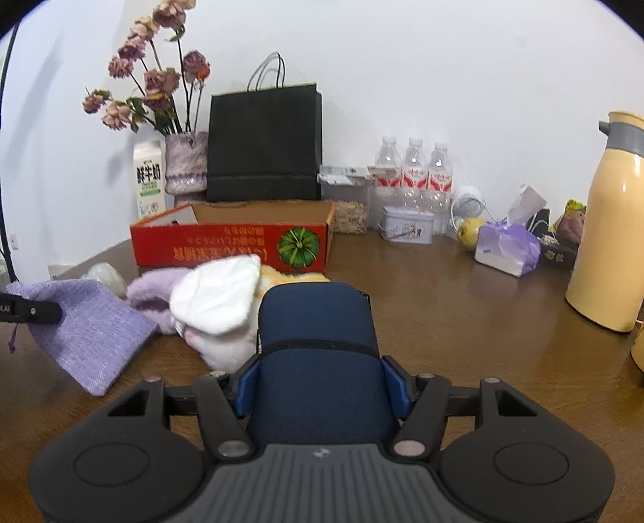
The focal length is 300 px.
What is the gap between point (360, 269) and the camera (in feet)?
1.448

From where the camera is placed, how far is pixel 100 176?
737 millimetres

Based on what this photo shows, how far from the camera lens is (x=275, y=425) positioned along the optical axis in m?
0.097

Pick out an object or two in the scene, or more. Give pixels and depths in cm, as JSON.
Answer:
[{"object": "table", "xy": [462, 322], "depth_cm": 30.1}, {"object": "pouch", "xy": [88, 326], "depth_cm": 21.3}, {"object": "red box", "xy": [229, 245], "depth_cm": 40.9}, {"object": "navy case", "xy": [317, 334], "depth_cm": 13.4}]

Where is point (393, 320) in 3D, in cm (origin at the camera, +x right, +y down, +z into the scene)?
(7.4, 3.1, 30.5)

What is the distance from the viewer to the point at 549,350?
9.58 inches

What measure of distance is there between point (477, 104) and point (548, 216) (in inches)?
13.10

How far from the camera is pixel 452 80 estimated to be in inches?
21.19

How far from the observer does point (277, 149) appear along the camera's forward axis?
565 mm

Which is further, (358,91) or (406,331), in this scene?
(358,91)

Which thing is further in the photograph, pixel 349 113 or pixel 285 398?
pixel 349 113

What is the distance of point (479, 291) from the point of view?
1.235 ft

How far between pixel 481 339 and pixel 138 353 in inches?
13.02

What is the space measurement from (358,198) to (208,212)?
0.327 m

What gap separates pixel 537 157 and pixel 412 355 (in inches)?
28.00

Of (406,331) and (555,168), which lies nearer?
(406,331)

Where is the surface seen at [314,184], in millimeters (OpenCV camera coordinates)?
(-15, -216, 581)

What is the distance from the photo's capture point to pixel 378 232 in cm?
64.9
